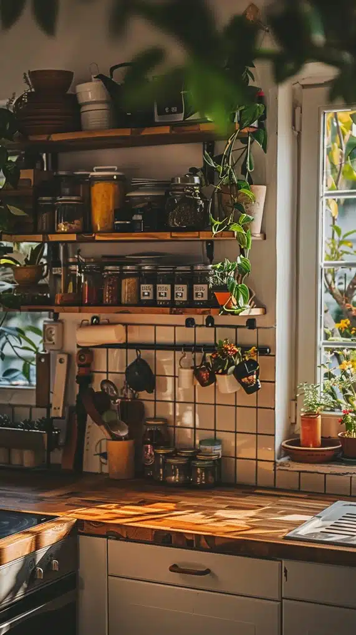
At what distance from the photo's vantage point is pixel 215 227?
2576mm

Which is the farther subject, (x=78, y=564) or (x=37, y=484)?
(x=37, y=484)

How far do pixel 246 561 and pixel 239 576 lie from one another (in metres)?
0.05

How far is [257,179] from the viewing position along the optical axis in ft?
9.00

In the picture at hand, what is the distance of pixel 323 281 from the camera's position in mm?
2838

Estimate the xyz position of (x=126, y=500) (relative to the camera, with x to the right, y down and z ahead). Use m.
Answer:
(-0.16, 0.59, 2.56)

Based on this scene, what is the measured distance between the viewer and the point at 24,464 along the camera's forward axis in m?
3.01

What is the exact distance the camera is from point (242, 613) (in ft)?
7.04

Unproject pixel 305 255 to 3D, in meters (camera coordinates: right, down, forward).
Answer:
(0.45, -0.22, 2.84)

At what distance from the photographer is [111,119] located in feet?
9.14

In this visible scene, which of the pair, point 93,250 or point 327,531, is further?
point 93,250

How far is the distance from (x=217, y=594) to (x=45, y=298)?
130cm

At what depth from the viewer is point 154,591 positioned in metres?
2.26

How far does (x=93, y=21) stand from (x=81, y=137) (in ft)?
7.59

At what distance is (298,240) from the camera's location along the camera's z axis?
9.39 feet

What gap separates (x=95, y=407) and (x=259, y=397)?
603 millimetres

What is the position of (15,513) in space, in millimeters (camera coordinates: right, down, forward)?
(-491, 593, 2420)

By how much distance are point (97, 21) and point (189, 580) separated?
1969mm

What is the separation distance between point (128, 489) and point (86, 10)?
2.46 metres

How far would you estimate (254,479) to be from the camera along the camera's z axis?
2758 millimetres

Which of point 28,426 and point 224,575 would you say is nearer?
point 224,575
